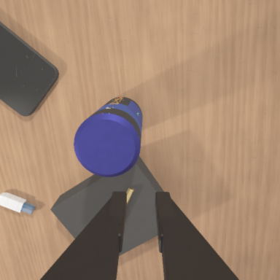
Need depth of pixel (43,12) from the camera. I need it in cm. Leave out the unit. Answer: 28.4
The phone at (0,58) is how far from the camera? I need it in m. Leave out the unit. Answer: 0.292
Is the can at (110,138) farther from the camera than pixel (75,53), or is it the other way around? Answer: pixel (75,53)
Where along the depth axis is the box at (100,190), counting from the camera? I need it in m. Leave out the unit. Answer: 0.302
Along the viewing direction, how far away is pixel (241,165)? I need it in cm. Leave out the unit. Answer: 33.1
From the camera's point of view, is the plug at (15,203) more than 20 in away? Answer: nope
